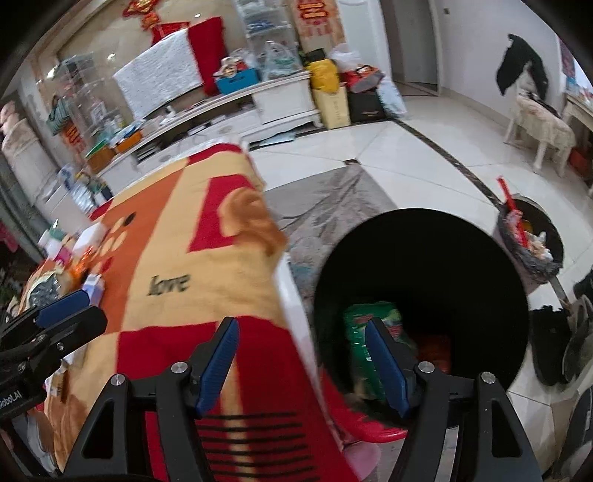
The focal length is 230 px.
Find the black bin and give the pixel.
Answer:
[421, 293]

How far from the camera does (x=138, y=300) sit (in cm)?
19.9

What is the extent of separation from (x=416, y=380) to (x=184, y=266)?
21.8 centimetres

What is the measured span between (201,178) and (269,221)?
16.6 cm

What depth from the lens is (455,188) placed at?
35.12 inches

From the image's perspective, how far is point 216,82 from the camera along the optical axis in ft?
3.81

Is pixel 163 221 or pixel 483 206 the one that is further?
pixel 483 206

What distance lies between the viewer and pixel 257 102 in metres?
1.32

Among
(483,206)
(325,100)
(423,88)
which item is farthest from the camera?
(423,88)

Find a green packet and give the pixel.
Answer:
(361, 346)

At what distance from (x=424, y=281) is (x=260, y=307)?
0.19 m

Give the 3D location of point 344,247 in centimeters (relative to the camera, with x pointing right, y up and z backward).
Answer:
(4.3, 1.5, -20.9)

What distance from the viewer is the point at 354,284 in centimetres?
24.3

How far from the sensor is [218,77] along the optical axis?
1149 mm

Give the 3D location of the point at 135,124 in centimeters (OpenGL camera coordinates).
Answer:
(-136.0, 115.8, -126.9)

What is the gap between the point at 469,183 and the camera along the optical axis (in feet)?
2.93

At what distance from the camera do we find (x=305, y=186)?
1.10 metres

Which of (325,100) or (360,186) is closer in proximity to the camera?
(360,186)

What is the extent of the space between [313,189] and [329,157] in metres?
0.34
